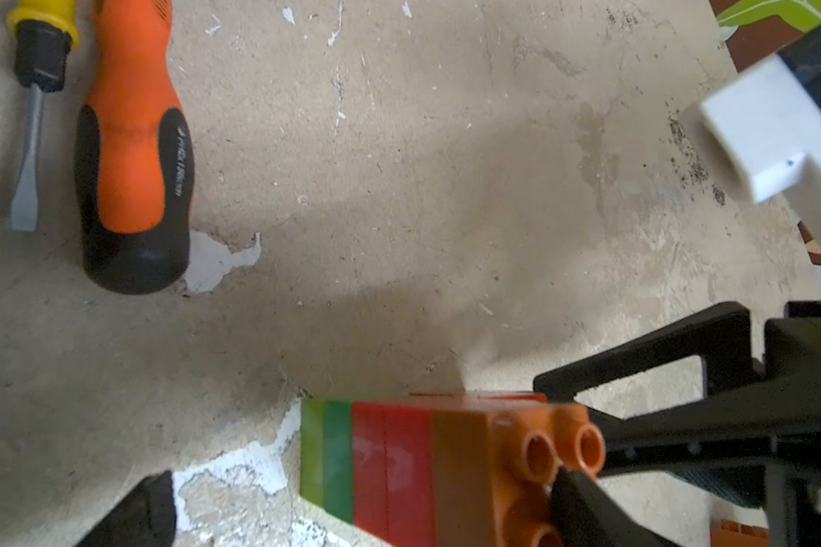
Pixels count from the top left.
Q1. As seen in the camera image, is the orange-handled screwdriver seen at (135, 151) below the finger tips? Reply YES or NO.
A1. NO

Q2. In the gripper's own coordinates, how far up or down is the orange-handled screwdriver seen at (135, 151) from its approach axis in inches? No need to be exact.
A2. 2 up

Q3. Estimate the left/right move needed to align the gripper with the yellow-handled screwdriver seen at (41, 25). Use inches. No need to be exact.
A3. 4 left

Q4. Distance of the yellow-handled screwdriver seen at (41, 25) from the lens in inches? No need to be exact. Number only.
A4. 6

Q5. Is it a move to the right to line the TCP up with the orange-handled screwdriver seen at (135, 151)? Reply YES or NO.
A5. NO

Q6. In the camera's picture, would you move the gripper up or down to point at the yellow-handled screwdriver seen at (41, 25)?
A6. up

